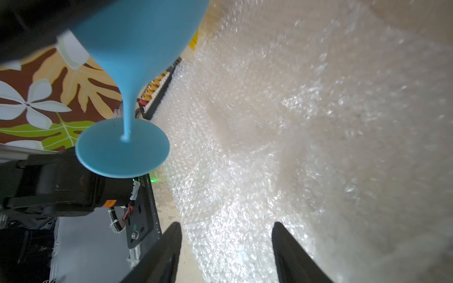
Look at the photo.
is the bubble wrap sheet at column 304, row 116 left of the jaws
=> No.
What's the depth to the bubble wrap sheet at column 304, row 116 in centimetres?
=> 16.9 centimetres.
Measure how far the bubble wrap sheet at column 304, row 116 sits above or below the gripper's centerline in the wrist view. [centimetres]
=> 3.4 centimetres up.
